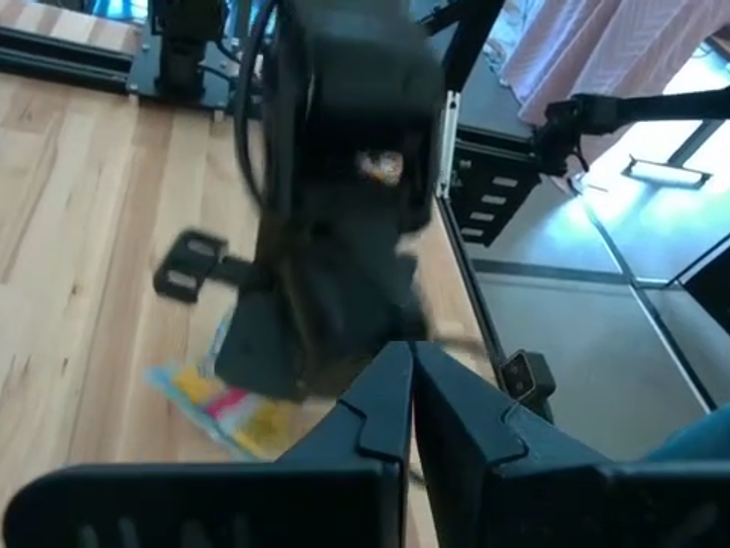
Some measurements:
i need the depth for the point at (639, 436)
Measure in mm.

Around 1797 millimetres.

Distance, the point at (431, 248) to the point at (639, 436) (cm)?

Around 159.2 centimetres.

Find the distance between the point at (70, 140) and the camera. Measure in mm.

Around 575 millimetres.

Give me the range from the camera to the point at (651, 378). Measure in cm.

Around 203.3 centimetres.

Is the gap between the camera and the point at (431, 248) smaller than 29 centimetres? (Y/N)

N.

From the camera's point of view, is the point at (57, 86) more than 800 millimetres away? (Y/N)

N.

